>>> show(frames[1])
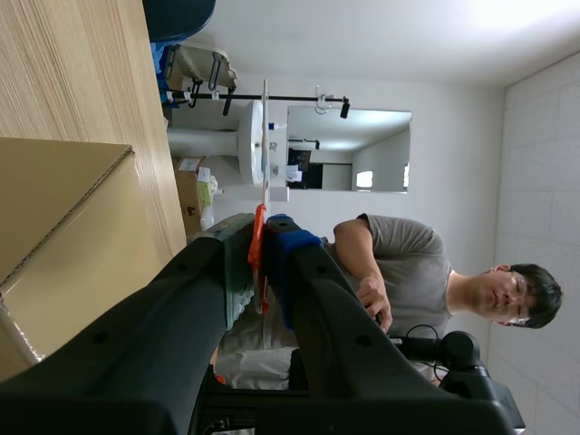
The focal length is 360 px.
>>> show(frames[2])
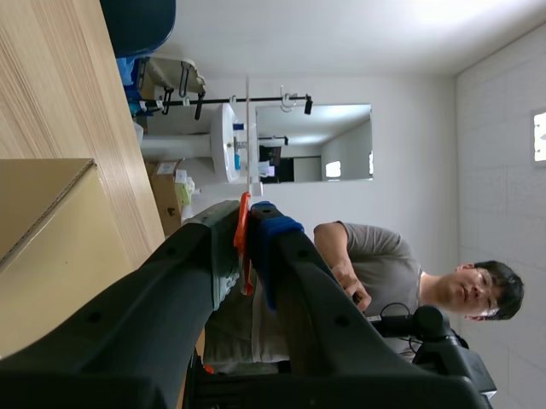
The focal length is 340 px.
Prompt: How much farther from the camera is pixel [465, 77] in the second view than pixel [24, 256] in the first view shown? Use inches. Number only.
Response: 86.9

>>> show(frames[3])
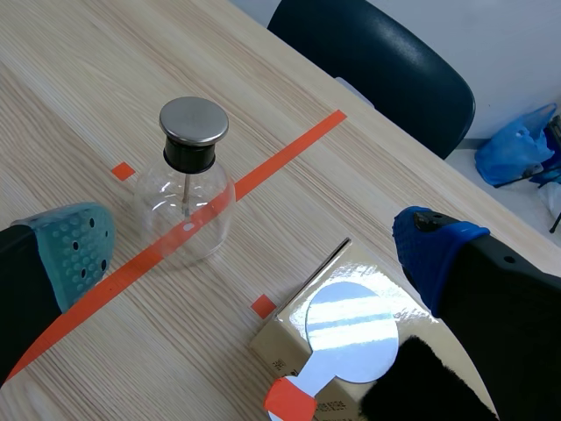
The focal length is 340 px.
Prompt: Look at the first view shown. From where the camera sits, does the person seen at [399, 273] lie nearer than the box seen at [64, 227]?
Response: No.

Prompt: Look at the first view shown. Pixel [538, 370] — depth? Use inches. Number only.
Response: 81.0

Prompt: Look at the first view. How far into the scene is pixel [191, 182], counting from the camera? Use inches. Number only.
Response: 82.5

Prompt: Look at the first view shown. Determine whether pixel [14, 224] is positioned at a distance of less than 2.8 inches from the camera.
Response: No.

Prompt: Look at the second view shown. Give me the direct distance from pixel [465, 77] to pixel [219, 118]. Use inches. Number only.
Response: 68.3

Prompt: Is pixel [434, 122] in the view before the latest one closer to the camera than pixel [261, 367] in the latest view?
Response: No.

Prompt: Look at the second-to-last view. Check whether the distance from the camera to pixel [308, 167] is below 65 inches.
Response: No.

